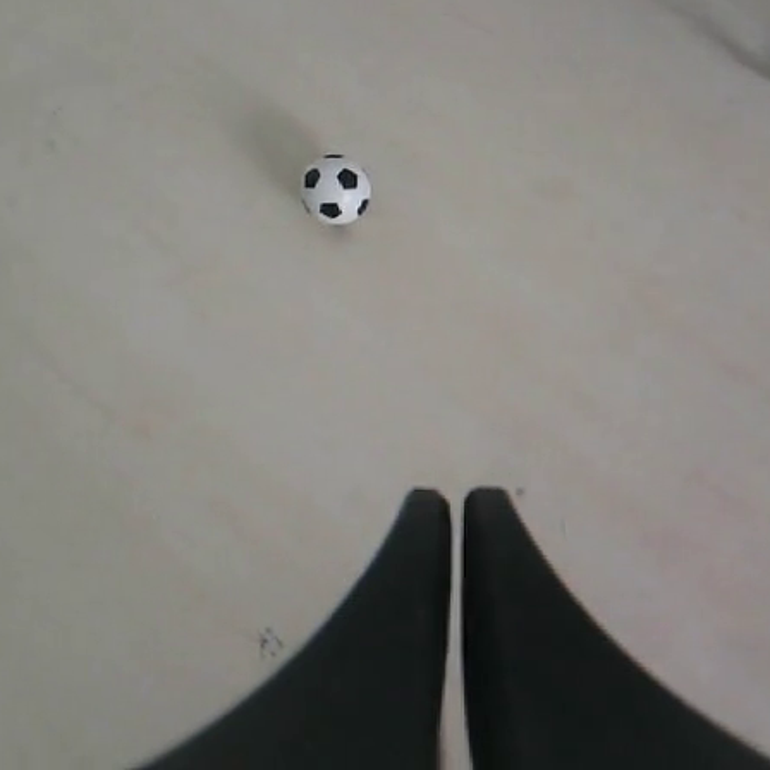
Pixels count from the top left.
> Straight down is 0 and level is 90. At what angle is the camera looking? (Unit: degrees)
20
